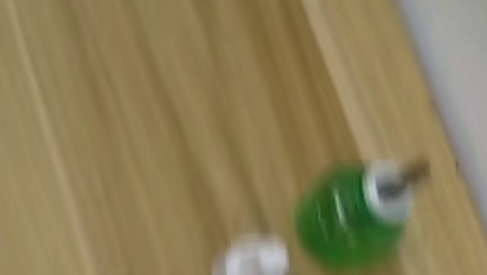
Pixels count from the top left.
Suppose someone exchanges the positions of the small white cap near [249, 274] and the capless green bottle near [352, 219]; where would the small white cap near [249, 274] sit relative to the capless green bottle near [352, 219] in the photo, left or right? right
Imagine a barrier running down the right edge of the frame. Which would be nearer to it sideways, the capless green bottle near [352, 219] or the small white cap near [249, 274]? the capless green bottle
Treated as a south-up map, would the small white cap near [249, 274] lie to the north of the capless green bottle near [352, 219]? yes
